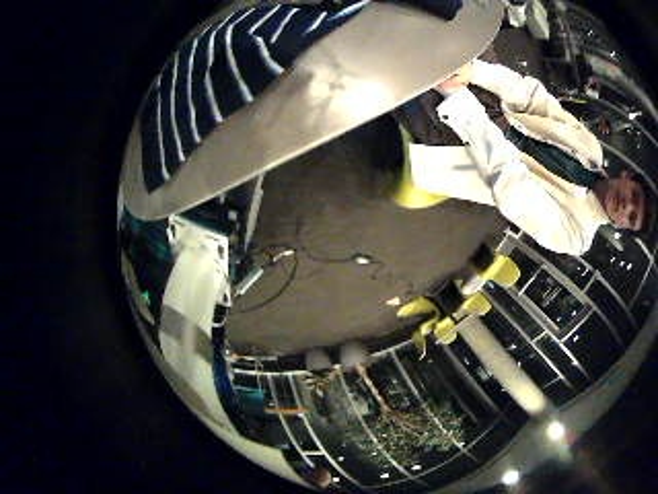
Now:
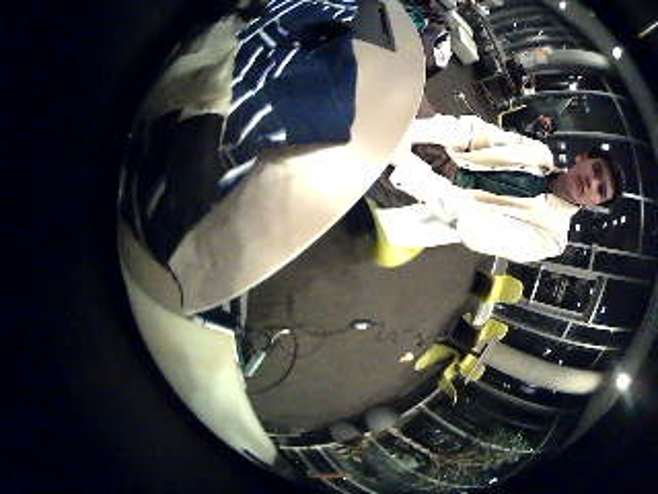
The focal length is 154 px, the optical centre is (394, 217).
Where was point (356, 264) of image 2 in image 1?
[373, 198]
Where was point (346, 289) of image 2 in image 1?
[357, 221]
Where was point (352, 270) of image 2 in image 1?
[368, 203]
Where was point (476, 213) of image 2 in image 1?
[521, 172]
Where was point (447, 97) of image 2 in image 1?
[511, 57]
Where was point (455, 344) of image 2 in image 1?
[439, 304]
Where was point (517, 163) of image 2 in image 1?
[569, 146]
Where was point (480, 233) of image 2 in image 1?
[515, 196]
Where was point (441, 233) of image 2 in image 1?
[472, 187]
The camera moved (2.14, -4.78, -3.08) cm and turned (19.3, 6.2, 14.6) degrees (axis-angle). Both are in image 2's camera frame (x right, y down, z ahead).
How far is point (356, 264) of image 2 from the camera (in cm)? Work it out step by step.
Match in image 1: (373, 198)
Lens distortion: small
Corrected for the turn = (373, 198) rotated by (-19.3, -6.2, -14.6) degrees = (358, 259)
Disparity in y = 259 - 264 = -5 px, too small to triangulate
Estimated depth ≈ 103.7 cm
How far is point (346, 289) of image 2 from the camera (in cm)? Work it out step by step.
Match in image 1: (357, 221)
Lens distortion: small
Corrected for the turn = (357, 221) rotated by (-19.3, -6.2, -14.6) degrees = (345, 289)
Disparity in x = 345 - 346 = -1 px, too small to triangulate
Estimated depth ≈ 100.2 cm
